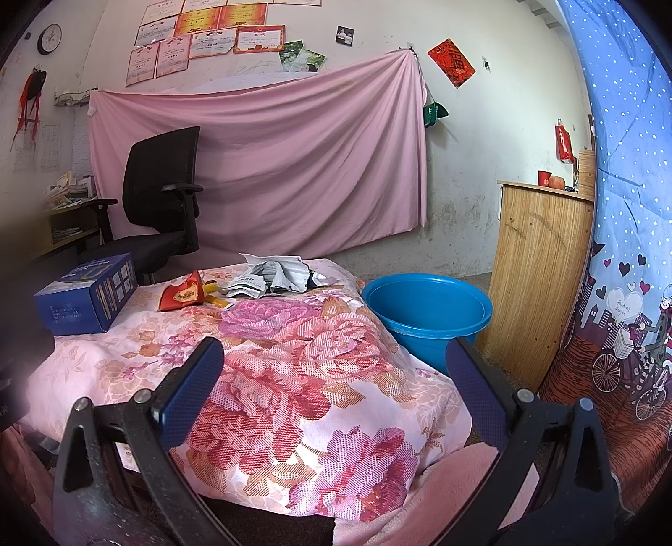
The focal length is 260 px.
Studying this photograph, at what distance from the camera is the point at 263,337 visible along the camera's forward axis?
10.88 inches

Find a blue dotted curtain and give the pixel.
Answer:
(621, 209)

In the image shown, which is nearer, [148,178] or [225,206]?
[148,178]

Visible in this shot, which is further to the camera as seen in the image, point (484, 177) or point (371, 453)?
point (484, 177)

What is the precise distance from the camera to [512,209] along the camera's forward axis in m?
0.741

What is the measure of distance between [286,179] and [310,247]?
371mm

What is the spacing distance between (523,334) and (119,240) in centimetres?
171.9

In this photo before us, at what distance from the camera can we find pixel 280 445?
14.5 cm

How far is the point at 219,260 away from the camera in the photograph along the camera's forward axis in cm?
122.4

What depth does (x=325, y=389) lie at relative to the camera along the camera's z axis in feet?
0.627

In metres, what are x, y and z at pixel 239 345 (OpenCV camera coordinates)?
(-0.096, 0.081, 0.247)

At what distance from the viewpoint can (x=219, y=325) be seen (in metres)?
0.291

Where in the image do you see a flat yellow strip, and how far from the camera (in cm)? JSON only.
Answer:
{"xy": [216, 300], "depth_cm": 35.9}

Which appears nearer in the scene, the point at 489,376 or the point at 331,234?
the point at 489,376

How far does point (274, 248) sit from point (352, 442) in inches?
46.78

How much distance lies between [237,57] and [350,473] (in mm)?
1574

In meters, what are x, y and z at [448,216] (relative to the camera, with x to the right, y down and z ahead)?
(0.771, -0.338, 1.556)

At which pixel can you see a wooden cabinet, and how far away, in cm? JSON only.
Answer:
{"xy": [539, 269], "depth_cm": 65.6}

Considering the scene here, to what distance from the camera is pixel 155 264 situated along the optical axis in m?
0.698

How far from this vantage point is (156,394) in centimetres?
6.0

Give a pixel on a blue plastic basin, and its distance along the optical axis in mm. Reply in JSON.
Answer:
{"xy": [426, 313], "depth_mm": 588}
